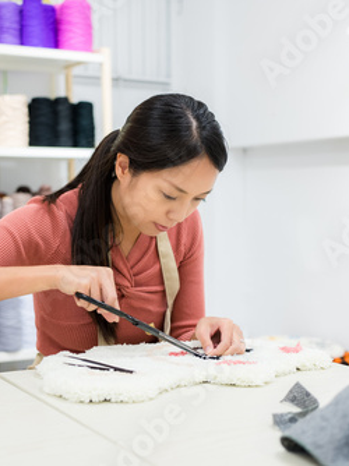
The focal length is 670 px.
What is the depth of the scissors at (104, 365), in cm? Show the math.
Edges: (66, 357), (133, 373)
True size across the line of sight ≈ 11.7 cm
Size in the image = √((133 - 66)² + (373 - 357)²) = 69 px
Distance from the camera = focal length · true size / size in the image = 670 · 11.7 / 69 = 113.6 cm
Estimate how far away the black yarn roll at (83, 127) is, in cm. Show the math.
Edges: (82, 101), (84, 147)
True size across the line of sight ≈ 18.4 cm
Size in the image = √((84 - 82)² + (147 - 101)²) = 46 px
Distance from the camera = focal length · true size / size in the image = 670 · 18.4 / 46 = 268.0 cm
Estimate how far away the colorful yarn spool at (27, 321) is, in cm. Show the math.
Edges: (27, 295), (29, 348)
True size across the line of sight ≈ 20.2 cm
Size in the image = √((29 - 27)² + (348 - 295)²) = 53 px
Distance from the camera = focal length · true size / size in the image = 670 · 20.2 / 53 = 255.4 cm
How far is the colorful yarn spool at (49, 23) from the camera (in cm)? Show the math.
Edges: (49, 4), (51, 48)
True size across the line of sight ≈ 16.8 cm
Size in the image = √((51 - 49)² + (48 - 4)²) = 44 px
Distance from the camera = focal length · true size / size in the image = 670 · 16.8 / 44 = 255.8 cm
